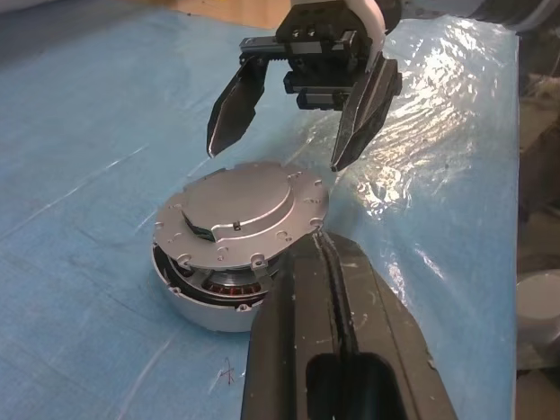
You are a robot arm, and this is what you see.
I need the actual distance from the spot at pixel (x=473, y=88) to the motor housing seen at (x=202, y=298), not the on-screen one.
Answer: About 0.414 m.
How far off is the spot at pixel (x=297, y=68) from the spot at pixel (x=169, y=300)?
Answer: About 0.160 m.
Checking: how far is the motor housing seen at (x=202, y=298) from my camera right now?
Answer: About 0.177 m.
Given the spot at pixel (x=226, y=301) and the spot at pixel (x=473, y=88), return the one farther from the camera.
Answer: The spot at pixel (x=473, y=88).
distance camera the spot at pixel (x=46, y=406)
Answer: About 0.157 m.
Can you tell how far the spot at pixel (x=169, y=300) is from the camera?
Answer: About 0.196 m.
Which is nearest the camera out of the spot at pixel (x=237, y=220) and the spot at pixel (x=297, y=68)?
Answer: The spot at pixel (x=237, y=220).
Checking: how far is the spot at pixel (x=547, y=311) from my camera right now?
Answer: About 0.307 m.
